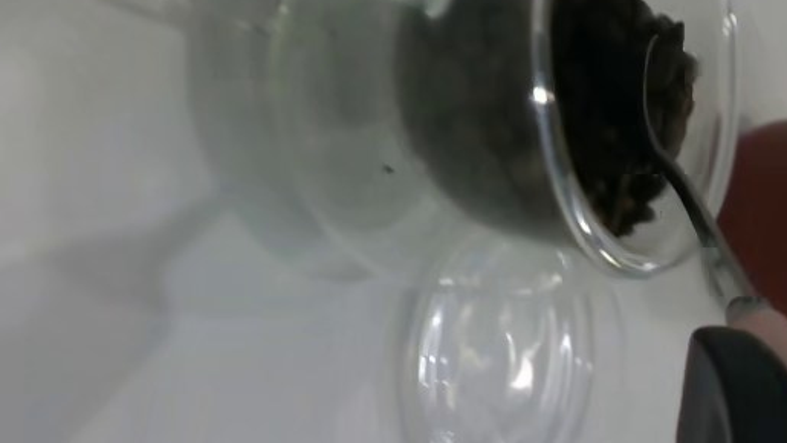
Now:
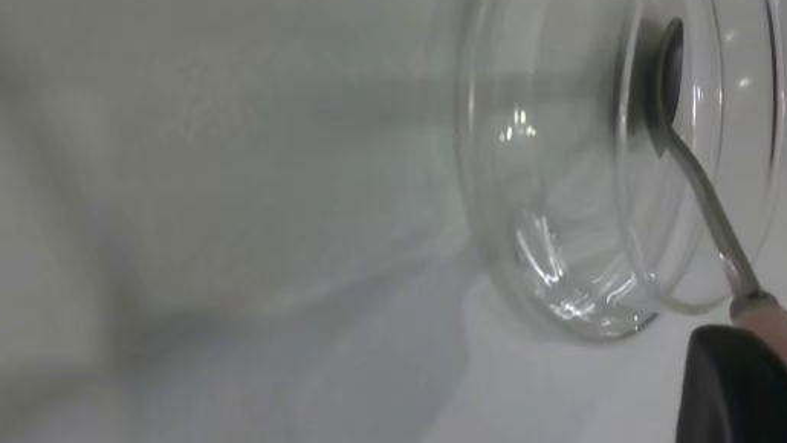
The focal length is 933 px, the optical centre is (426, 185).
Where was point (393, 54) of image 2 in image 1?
[352, 379]
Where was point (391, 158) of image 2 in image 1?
out of view
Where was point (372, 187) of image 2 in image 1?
out of view
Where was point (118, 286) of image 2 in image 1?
out of view
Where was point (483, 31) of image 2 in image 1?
[410, 338]
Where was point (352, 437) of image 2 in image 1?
out of view
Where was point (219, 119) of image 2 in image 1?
out of view
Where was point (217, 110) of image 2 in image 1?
out of view
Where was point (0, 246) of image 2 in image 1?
out of view
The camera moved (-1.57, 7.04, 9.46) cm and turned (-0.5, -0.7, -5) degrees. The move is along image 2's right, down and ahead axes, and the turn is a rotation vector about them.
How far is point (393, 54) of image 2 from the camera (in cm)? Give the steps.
Match in image 1: (352, 379)
Lens distortion: small
Without the rotation = (352, 379) rotated by (0.5, 0.7, 5) degrees = (347, 364)
Parallax in y = 364 - 54 = 310 px
Pixels from centre = 364 - 185 = 179 px
Depth = (focal length · move down - pixels from centre · move ahead) / parallax = (933 · 7.04 - 179 · 9.46) / 310 = (6568.32 - 1693.34) / 310 = 4874.98 / 310 = 15.7 cm
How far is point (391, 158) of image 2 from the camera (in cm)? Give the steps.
Match in image 1: out of view, so can't triangulate
Estimated depth ≈ 15.8 cm
